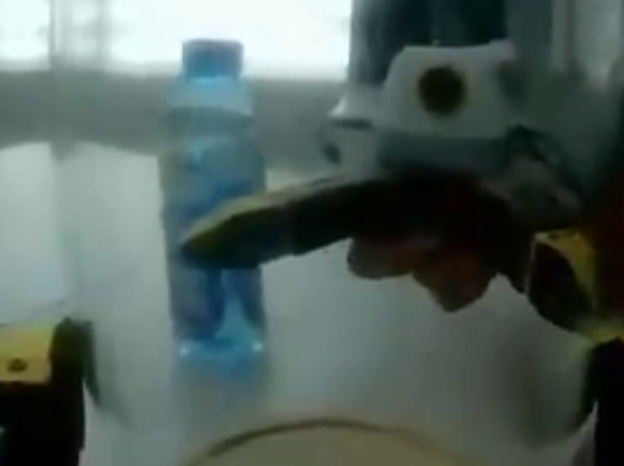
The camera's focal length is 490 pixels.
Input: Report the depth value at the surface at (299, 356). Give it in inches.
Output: ~14.0 inches
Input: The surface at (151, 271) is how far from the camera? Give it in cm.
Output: ~48.8 centimetres
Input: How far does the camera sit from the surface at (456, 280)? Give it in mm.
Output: ~249 millimetres
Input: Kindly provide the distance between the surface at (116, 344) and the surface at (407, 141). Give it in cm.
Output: ~26.3 centimetres
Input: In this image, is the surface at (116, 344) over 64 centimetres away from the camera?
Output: No
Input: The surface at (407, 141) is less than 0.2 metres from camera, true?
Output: No
